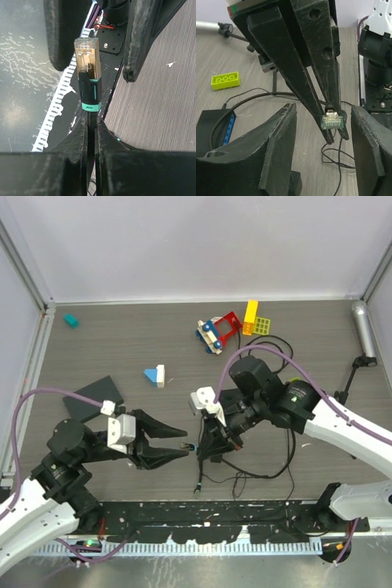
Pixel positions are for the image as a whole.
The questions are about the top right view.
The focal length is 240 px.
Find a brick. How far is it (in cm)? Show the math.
Pixel: (225, 79)
Edges: (211, 83), (239, 78)
Apparent span = √((239 - 211)² + (83 - 78)²) = 28 px
Real span ≈ 6.8 cm
Distance from the camera = focal length × real span / apparent span = 240 × 6.8 / 28 = 58.3 cm
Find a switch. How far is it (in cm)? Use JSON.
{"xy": [205, 133], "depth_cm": 46.4}
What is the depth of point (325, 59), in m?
0.17
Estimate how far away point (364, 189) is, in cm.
9.3
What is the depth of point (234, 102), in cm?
55.4
